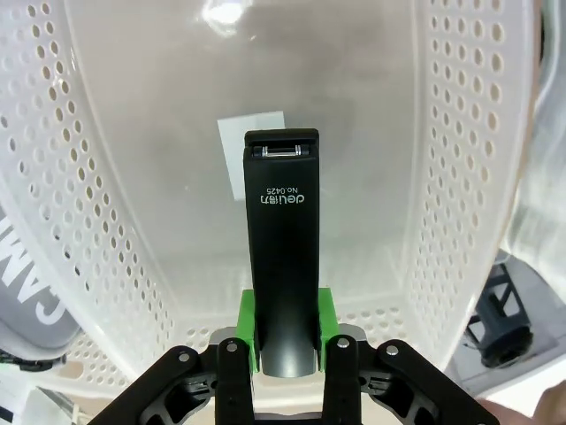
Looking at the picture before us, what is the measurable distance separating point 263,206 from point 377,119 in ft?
0.300

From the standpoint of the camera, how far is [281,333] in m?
0.131

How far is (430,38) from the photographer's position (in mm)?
130

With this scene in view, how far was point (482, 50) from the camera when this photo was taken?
9.7 centimetres

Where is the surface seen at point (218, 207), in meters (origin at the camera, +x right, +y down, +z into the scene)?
(-0.040, -0.006, 0.193)

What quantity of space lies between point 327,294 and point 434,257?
0.285ft

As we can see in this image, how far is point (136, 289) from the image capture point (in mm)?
196

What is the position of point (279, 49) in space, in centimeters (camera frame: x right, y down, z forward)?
(-0.2, -8.2, 14.2)

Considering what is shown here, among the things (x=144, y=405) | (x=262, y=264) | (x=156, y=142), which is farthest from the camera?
(x=156, y=142)

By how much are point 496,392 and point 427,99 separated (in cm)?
66.2

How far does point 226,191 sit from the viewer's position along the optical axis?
187 millimetres

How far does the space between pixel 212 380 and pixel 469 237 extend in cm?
13.3

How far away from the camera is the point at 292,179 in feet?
0.360

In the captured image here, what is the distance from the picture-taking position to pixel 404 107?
0.160 meters

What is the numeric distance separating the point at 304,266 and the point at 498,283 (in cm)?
179.1

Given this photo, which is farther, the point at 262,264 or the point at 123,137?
the point at 123,137

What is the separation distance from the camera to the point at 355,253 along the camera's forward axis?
21.8cm

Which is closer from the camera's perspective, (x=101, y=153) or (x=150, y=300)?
(x=101, y=153)

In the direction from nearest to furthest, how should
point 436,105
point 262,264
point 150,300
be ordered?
point 262,264 → point 436,105 → point 150,300

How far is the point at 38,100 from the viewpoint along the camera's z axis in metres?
0.114

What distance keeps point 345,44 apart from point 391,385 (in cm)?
14.9

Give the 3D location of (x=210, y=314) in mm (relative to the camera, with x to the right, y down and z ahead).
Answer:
(-59, 78, 249)

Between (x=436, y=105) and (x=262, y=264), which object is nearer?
(x=262, y=264)
